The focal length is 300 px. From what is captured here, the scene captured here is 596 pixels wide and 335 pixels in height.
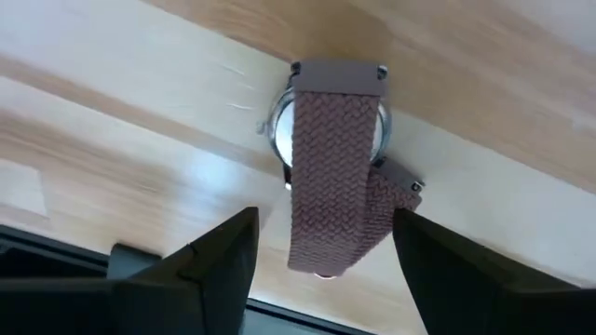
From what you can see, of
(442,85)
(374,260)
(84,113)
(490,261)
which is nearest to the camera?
(490,261)

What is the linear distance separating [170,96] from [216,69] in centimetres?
2.0

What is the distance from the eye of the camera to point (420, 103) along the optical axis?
0.301 ft

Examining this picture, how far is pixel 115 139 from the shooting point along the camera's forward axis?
11.5cm

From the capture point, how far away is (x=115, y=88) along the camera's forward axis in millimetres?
102

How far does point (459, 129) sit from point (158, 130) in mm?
103

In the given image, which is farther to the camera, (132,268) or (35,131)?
(132,268)

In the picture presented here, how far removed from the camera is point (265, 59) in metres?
0.089

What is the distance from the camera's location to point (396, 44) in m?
0.082

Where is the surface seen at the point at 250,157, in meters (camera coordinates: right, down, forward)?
(-0.018, -0.004, 0.113)

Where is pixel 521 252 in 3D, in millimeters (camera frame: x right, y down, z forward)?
(95, 35, 127)

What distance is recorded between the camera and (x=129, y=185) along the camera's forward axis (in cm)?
13.1

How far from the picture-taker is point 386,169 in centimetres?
10.3

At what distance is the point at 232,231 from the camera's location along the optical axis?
0.084m

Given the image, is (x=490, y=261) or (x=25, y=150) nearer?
(x=490, y=261)

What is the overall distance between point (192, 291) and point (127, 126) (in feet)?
0.263

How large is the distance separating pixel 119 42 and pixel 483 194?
13.3 centimetres

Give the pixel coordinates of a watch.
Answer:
(331, 159)
